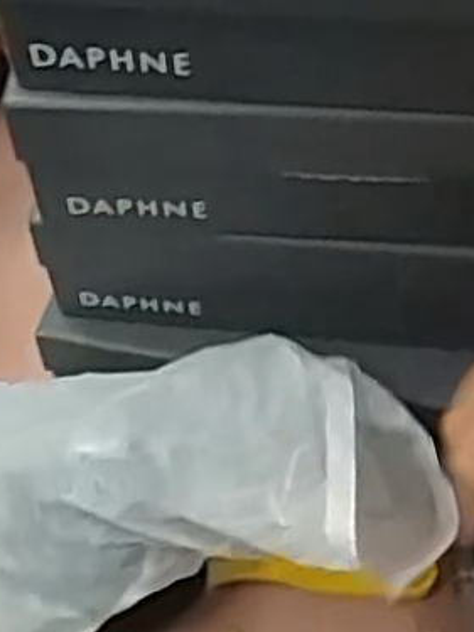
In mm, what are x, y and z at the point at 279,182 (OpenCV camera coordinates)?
(21, -66, 542)

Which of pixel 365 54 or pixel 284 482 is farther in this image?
pixel 284 482

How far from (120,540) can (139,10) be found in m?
0.256

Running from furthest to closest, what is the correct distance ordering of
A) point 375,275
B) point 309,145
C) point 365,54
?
point 375,275 > point 309,145 > point 365,54

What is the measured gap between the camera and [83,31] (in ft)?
1.581

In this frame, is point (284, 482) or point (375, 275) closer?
point (284, 482)

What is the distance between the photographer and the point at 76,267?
62.7 cm

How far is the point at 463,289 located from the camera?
0.599 meters

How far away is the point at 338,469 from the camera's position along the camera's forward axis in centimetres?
51.8

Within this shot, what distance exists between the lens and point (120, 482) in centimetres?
53.8

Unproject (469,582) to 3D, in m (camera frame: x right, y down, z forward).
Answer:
(0.142, 0.162, 0.668)

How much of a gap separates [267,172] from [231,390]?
0.364ft

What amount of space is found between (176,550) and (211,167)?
195 millimetres

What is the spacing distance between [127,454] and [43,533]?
0.056m

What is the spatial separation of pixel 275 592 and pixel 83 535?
17.2 centimetres

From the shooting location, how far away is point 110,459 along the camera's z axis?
0.549 metres

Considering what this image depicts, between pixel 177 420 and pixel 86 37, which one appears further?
pixel 177 420

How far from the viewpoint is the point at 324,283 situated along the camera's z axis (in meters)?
0.608

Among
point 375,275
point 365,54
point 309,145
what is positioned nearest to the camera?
point 365,54

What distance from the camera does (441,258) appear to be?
582 millimetres

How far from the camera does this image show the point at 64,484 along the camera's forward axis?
1.794 feet

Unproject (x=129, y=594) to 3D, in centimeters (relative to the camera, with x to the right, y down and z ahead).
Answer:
(-5.5, 14.1, 56.5)

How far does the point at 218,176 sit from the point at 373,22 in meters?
0.126
